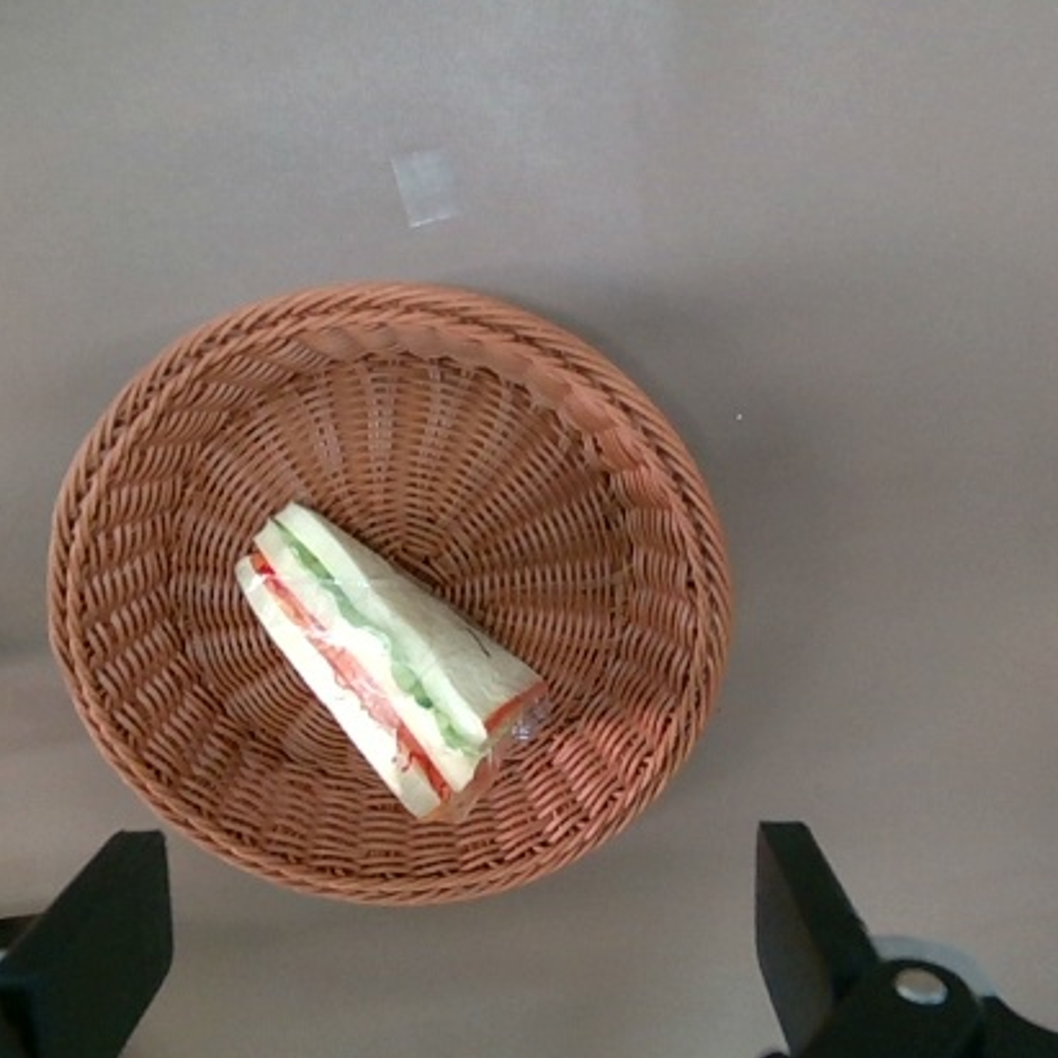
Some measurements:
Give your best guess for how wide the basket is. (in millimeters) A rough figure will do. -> Best guess: 296mm.
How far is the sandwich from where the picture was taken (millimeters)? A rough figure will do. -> 393mm from the camera.
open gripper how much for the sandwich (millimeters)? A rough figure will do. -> 63mm, roughly.
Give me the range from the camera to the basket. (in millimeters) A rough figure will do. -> Somewhere near 458mm.
